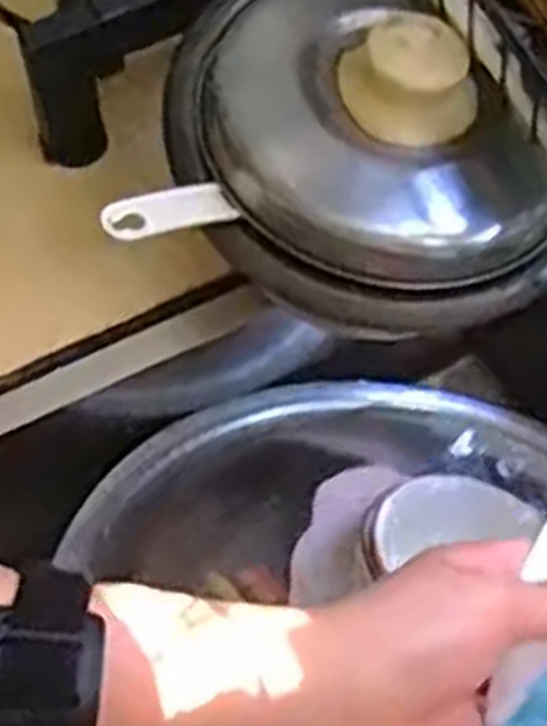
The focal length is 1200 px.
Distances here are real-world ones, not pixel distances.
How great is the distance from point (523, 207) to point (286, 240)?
10.0cm

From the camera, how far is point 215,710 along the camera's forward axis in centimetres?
34.6

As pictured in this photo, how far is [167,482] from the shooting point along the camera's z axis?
648 millimetres

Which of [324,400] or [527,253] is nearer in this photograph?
[527,253]

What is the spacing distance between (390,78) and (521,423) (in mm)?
264

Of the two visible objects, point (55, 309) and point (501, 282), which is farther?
point (55, 309)

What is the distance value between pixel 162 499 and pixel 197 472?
2.8 cm

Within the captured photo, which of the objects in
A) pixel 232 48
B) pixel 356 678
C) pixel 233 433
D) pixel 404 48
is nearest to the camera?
pixel 356 678

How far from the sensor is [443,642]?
367mm

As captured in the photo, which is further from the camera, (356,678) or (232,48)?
(232,48)

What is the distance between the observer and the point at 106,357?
595 mm

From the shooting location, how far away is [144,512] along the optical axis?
0.640 meters

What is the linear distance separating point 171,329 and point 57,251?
7.1cm

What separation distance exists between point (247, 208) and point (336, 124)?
52 millimetres

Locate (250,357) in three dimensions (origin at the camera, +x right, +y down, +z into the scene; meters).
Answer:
(-0.014, -0.003, 0.712)

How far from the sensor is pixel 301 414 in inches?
27.42

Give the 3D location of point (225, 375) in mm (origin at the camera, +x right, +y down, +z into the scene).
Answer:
(-28, 7, 696)

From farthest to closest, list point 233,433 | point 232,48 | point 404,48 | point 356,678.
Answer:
point 233,433, point 232,48, point 404,48, point 356,678

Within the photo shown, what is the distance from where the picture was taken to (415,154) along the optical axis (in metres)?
0.511

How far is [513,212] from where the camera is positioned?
51.0 cm

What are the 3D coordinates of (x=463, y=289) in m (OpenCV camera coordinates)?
(0.081, -0.031, 0.518)

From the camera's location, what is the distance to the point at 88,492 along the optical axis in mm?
620

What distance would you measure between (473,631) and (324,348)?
1.236 feet
